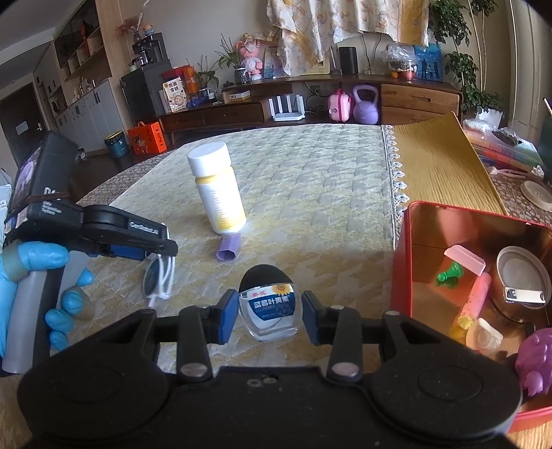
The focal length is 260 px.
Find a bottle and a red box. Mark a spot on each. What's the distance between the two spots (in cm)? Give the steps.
Bottle: pixel (209, 161), depth: about 24.7 cm
Red box: pixel (432, 226), depth: about 20.7 cm
Difference across the image: about 22.3 cm
Depth difference = 24.7 - 20.7 = 4.0 cm
Distance = sqrt(difference across the image^2 + depth difference^2) = sqrt(22.3^2 + 4.0^2) = 22.7 cm
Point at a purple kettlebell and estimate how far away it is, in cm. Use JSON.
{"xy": [365, 113], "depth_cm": 139.7}
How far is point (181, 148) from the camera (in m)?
0.620
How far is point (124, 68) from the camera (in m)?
2.123
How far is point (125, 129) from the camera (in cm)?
246.0
